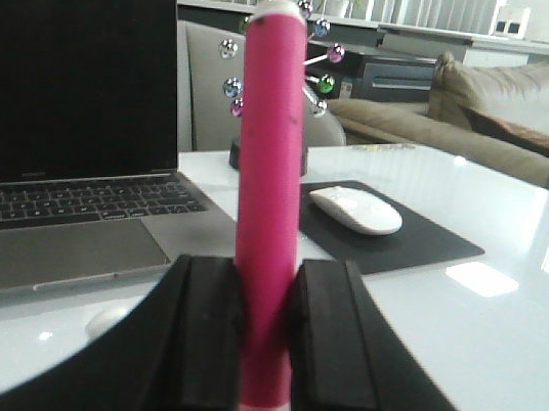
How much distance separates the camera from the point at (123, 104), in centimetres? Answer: 53.3 cm
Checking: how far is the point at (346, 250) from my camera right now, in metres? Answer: 0.463 m
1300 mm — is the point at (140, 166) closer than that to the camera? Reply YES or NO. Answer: YES
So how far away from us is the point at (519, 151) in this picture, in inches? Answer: 47.7 in
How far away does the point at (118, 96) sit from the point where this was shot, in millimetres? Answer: 529 mm
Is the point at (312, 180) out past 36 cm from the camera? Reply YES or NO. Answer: YES
